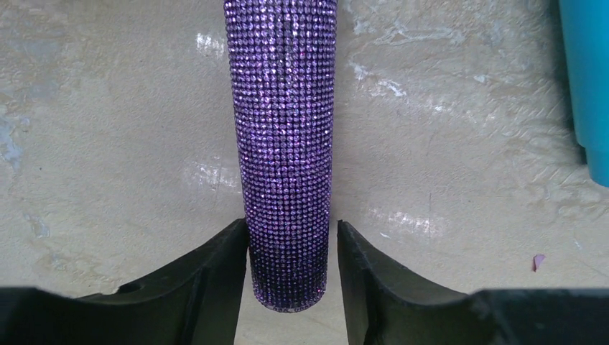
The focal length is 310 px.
How much is the distance from the purple microphone near (284, 129) to the worktop near (108, 144), in mm? Answer: 99
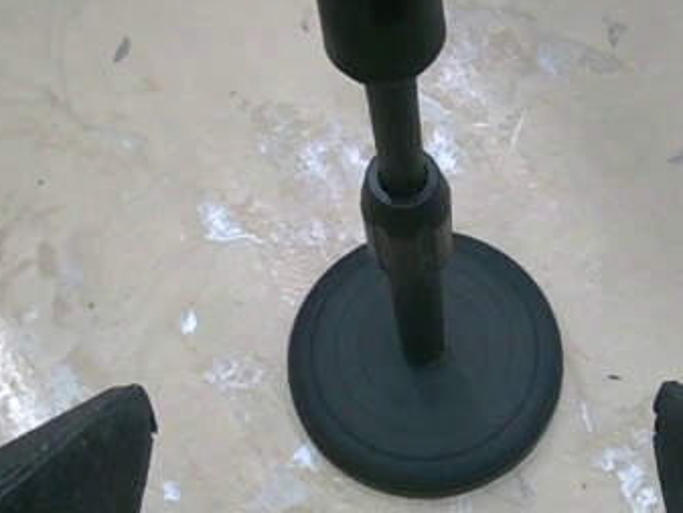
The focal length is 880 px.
How much is the distance from the short round-base stand near (414, 205) to the surface at (489, 329), in mm? Answer: 140
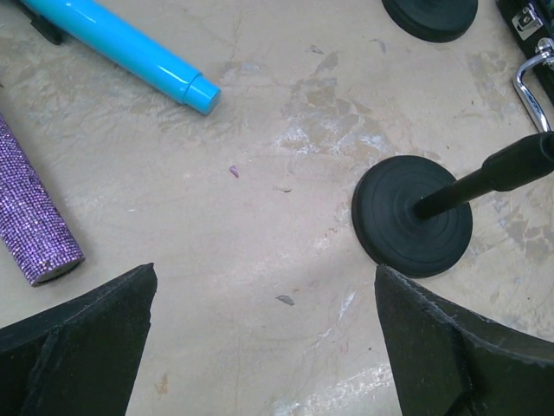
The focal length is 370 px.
How much is the distance from the sky-blue microphone near (120, 48) to the surface at (208, 375), in mm? Answer: 260
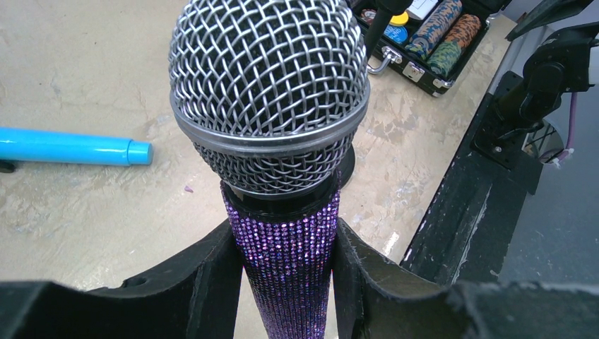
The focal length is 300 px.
How much is the distance from the surface at (18, 78) to the glittery purple microphone near (269, 99), in mm? Answer: 475
